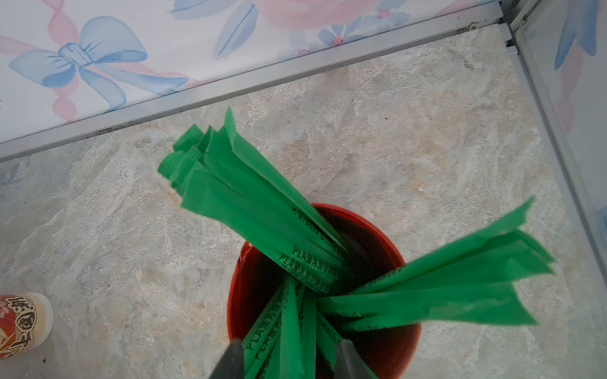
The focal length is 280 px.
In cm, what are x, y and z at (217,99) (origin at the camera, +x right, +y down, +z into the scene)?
(-10.9, -10.5, 35.6)

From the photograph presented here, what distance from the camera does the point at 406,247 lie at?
29.7cm

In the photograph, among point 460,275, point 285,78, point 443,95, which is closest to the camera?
point 460,275

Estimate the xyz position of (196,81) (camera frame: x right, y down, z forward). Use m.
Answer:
(-0.140, -0.132, 0.369)

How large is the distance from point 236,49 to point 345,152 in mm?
175

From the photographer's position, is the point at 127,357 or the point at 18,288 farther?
the point at 18,288

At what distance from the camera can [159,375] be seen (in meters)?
0.30

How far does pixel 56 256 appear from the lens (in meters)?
0.34

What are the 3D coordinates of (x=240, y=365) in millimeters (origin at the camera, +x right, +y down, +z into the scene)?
(-20, 51, 86)

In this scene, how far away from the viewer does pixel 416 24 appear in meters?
0.35

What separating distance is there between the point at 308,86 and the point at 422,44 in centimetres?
14.1

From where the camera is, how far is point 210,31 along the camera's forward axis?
1.018 ft

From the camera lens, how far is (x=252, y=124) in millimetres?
342

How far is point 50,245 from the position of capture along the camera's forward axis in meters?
0.34

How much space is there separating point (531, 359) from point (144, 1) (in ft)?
1.58

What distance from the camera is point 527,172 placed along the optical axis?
30.0 cm

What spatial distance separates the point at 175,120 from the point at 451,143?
0.33 m

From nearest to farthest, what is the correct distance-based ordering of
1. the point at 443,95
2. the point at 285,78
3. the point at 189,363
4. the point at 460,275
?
the point at 460,275
the point at 189,363
the point at 443,95
the point at 285,78

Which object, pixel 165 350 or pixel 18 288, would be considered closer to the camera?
pixel 165 350

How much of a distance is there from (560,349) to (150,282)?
0.42 metres

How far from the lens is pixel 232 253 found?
315 millimetres

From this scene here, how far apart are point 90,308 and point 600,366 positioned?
0.53 meters

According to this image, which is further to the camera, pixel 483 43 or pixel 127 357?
pixel 483 43
